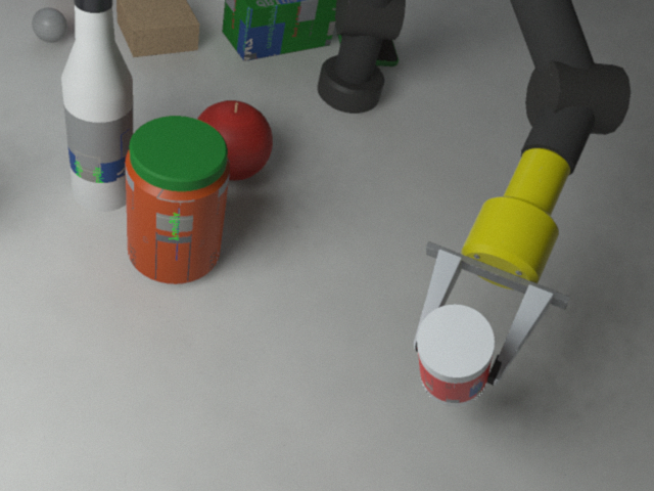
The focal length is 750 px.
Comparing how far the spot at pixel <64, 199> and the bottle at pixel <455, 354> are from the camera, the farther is the spot at pixel <64, 199>.
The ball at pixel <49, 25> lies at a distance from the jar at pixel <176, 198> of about 38.8 centimeters.
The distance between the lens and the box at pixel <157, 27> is 88.7 centimeters.
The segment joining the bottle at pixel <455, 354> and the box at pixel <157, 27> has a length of 57.7 centimeters.
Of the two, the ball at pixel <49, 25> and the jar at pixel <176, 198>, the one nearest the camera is the jar.
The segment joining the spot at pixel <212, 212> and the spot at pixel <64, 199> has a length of 19.0 centimeters.
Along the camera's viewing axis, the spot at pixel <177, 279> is 68.9 centimeters out.
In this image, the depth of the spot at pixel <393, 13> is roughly 82.2 centimeters.
